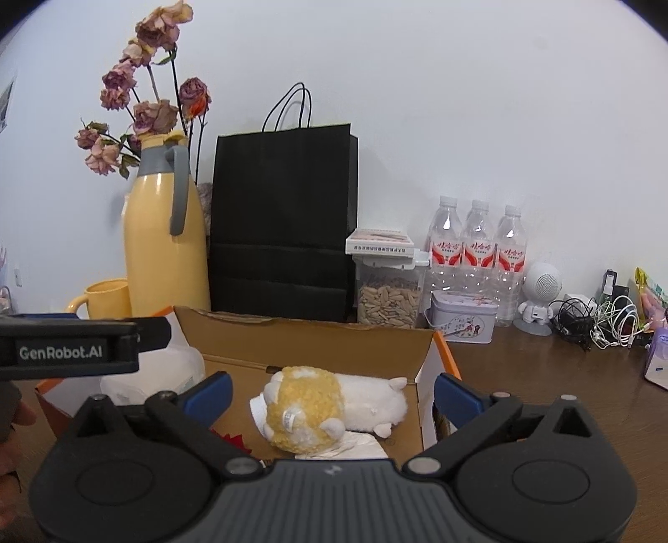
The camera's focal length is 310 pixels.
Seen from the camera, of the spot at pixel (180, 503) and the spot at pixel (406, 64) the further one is the spot at pixel (406, 64).
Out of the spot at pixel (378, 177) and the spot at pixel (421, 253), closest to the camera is the spot at pixel (421, 253).
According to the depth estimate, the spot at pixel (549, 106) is 419mm from the camera.
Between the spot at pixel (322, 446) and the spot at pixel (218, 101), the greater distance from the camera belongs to the spot at pixel (218, 101).
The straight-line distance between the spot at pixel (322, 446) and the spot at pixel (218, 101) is 690mm.
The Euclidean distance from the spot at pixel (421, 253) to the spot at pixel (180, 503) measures 456mm.
